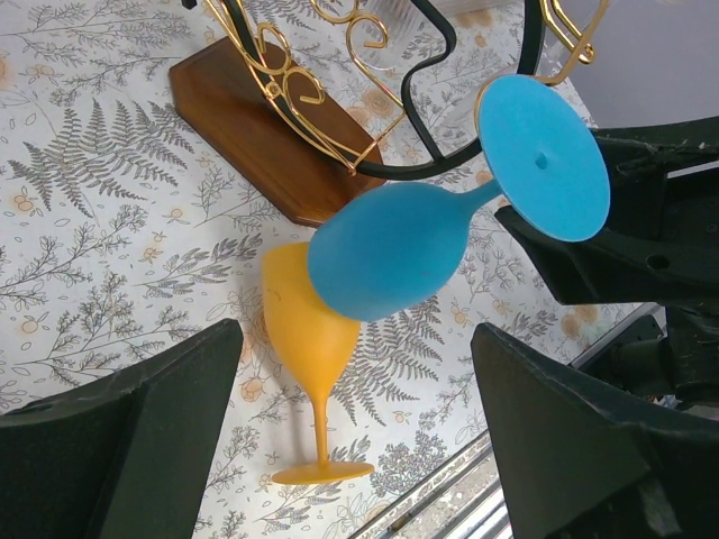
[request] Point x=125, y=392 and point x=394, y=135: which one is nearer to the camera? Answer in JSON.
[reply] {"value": "point x=125, y=392"}
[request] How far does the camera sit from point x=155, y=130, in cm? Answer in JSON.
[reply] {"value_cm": 38.4}
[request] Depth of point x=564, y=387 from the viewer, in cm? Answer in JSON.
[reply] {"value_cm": 8.8}
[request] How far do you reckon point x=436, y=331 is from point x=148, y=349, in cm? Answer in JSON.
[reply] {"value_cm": 26.1}
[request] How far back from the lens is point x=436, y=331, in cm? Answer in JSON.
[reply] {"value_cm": 44.0}
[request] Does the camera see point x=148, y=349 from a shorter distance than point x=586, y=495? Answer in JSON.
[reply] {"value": false}
